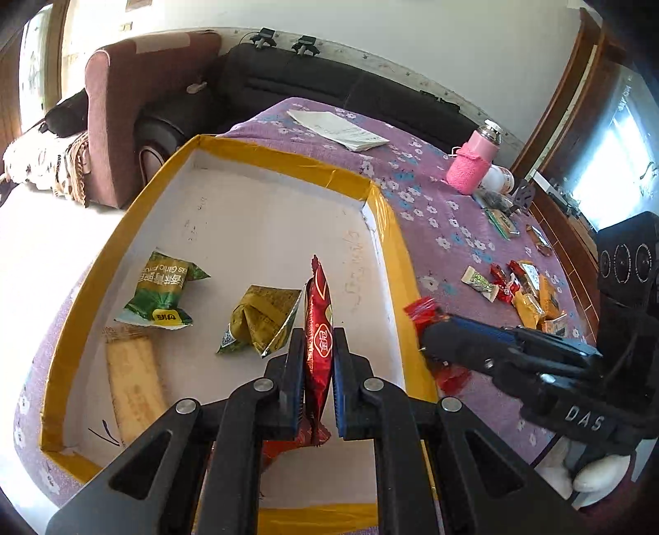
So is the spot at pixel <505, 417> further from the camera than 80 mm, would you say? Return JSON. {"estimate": true}
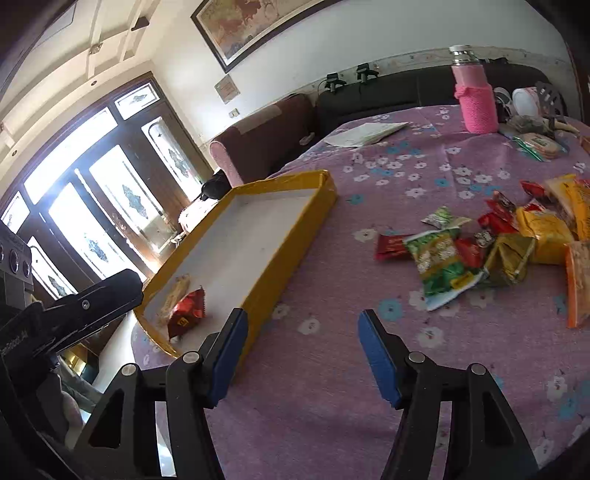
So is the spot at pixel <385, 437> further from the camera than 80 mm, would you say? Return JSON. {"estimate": true}
